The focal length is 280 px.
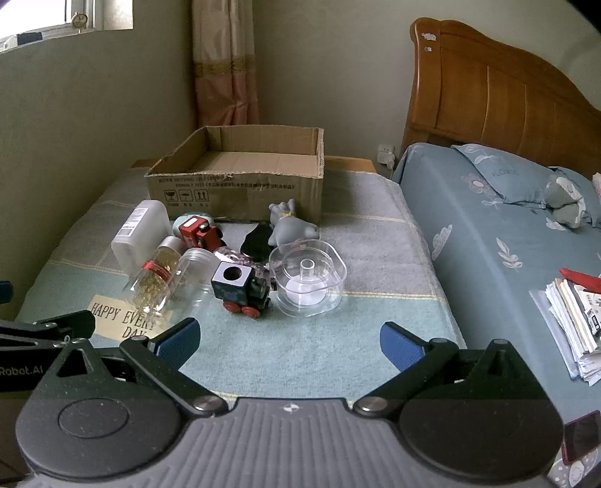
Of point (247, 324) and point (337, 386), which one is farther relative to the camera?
point (247, 324)

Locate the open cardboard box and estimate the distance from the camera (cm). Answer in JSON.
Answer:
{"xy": [240, 188], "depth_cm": 35.7}

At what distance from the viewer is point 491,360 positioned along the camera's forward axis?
67mm

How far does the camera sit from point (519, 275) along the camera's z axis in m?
0.485

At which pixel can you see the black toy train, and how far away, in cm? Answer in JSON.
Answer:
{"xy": [244, 289], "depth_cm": 25.0}

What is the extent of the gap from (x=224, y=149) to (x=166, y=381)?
22.59 inches

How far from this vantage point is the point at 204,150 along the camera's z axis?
54.3cm

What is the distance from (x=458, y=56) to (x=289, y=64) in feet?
2.518

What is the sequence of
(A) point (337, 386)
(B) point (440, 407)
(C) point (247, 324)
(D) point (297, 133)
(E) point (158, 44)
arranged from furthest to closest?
(E) point (158, 44) → (D) point (297, 133) → (C) point (247, 324) → (A) point (337, 386) → (B) point (440, 407)

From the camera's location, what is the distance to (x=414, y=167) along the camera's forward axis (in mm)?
1006

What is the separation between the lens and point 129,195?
0.452 m

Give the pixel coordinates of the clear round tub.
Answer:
(310, 278)

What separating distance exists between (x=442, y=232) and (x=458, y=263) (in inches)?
5.55

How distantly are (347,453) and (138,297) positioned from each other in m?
0.284

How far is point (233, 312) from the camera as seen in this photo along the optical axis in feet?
0.933

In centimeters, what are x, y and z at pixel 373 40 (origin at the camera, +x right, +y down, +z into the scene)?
(36.4, -96.6, 93.2)

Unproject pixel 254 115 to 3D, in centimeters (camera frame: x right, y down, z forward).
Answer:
(-15.2, -57.7, 102.5)

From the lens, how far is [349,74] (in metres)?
1.061

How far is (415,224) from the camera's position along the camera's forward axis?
0.428 meters

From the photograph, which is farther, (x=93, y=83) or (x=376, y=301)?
(x=93, y=83)
